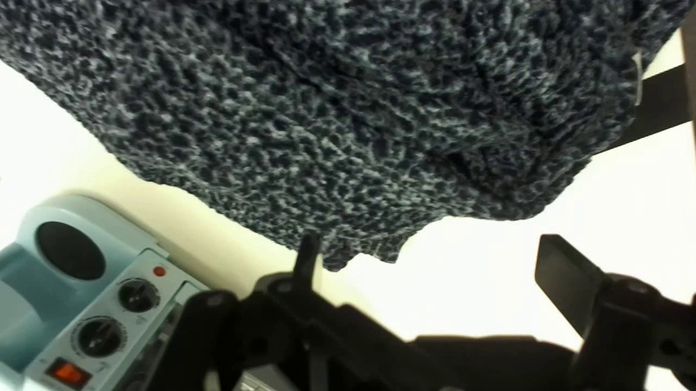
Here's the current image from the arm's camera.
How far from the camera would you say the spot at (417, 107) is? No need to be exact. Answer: 26 cm
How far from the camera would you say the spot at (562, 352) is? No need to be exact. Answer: 9 cm
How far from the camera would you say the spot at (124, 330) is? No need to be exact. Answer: 39 cm
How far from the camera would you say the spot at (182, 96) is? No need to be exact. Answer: 25 cm
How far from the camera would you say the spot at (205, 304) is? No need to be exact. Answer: 10 cm
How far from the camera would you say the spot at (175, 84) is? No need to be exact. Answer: 25 cm
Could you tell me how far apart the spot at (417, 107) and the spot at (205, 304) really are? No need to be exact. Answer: 20 cm
